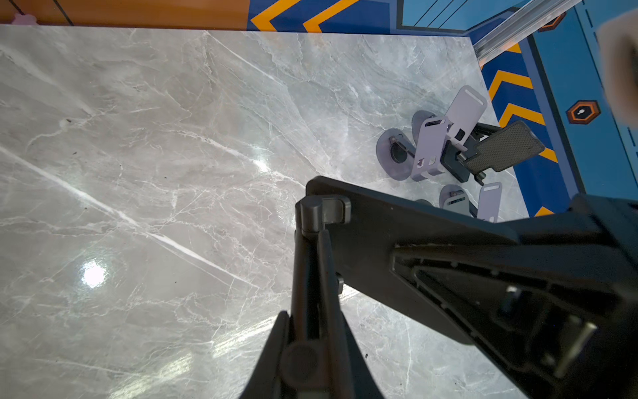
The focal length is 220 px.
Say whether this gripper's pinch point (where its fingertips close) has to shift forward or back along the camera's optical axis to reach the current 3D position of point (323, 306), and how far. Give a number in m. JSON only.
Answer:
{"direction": "back", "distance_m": 0.017}

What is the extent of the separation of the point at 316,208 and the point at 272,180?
19.6 cm

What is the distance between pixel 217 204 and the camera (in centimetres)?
26.7

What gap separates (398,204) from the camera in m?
0.121

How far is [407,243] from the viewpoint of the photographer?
0.125 m

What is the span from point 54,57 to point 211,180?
0.631ft

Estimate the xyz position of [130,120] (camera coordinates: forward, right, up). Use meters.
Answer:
(0.248, -0.201, 0.078)

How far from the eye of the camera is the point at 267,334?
0.265 metres

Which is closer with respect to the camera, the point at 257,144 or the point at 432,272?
the point at 432,272

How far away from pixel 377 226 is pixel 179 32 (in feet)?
1.090

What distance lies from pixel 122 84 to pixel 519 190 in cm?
73.8

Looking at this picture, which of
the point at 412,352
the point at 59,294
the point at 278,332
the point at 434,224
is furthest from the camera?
the point at 412,352

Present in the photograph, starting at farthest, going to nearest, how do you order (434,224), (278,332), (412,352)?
(412,352) → (434,224) → (278,332)

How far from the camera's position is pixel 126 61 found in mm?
256

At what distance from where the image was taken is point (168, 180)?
0.253 m

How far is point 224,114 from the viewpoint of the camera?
0.943 feet

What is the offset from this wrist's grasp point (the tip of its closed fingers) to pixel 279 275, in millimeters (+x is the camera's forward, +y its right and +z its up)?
(187, -41, -43)

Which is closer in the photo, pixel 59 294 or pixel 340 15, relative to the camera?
pixel 59 294

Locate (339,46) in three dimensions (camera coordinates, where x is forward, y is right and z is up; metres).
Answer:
(0.375, 0.047, 0.236)

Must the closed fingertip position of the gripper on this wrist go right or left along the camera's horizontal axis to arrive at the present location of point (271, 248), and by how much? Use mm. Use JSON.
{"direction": "left", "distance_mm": 51}

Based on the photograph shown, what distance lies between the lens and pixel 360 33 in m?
0.408

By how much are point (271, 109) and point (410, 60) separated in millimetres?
309

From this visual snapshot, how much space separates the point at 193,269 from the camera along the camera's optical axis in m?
0.249

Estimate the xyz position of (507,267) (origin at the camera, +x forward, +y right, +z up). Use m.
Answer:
(0.087, 0.077, -0.026)

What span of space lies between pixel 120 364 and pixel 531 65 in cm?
85.2

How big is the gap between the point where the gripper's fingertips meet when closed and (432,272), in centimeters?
6.8
